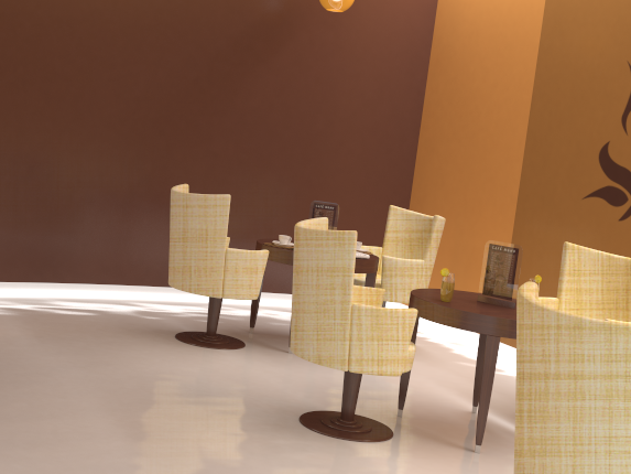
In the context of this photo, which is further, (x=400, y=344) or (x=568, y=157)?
(x=568, y=157)

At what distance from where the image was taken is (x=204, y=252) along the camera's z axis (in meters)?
6.22

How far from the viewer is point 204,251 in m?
6.22

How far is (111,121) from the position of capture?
7.46 metres

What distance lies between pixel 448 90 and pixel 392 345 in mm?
4336

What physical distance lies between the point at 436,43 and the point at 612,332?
627cm

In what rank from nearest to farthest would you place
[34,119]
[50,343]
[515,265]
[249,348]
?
[515,265] < [50,343] < [249,348] < [34,119]

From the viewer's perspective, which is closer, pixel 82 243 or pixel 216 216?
pixel 216 216

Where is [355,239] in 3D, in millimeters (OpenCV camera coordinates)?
(182, 11, 4578)

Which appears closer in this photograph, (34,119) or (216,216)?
(216,216)

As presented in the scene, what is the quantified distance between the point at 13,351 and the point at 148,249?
2.38 m

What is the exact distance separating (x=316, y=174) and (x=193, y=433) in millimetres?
4288

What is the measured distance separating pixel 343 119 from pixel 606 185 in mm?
2567

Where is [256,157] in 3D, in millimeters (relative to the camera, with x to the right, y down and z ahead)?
(-503, -675, 8223)

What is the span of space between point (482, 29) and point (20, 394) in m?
5.12

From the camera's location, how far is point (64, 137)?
723cm

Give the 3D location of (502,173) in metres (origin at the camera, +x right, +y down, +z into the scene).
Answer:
(1.47, -0.50, 7.81)

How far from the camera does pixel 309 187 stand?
8.51 metres

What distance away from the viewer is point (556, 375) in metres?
3.01

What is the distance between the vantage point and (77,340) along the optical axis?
19.9 ft

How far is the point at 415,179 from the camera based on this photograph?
8.94m

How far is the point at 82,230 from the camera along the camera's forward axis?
745 centimetres

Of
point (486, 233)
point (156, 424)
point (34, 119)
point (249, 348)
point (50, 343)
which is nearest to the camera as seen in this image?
point (156, 424)
